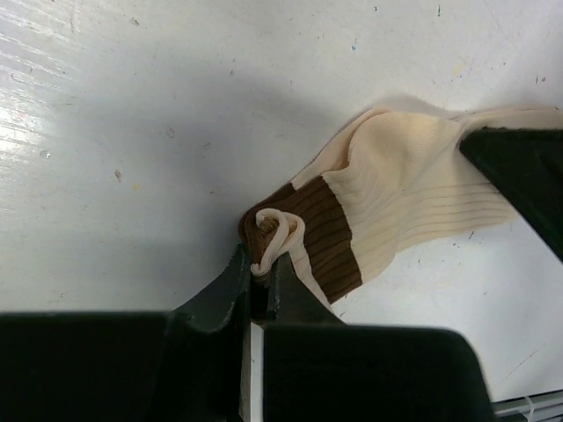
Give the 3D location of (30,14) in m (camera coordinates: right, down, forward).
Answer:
(-0.071, -0.056, 0.097)

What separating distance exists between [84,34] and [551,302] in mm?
440

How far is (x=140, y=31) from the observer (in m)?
0.109

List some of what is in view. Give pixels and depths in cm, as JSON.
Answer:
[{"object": "beige sock", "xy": [413, 198], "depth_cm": 18.7}]

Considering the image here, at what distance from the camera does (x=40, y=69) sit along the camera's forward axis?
10.2 cm

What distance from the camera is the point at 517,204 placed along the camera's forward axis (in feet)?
0.535

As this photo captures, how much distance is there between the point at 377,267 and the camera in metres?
0.187

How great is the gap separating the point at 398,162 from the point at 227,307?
12.1cm

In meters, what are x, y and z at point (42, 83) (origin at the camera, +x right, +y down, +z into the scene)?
(-0.073, -0.040, 0.104)

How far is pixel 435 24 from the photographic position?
0.508 feet

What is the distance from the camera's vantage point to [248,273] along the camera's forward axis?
11.0cm

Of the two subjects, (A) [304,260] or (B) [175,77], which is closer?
(B) [175,77]

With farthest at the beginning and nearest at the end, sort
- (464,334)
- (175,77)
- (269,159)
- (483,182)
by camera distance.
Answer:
(464,334)
(483,182)
(269,159)
(175,77)

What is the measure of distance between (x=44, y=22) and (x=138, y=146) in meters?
0.043

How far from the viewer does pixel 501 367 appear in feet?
1.188

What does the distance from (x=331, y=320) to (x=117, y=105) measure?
97 mm

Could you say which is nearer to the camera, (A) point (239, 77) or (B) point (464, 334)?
(A) point (239, 77)

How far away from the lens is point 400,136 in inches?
6.28
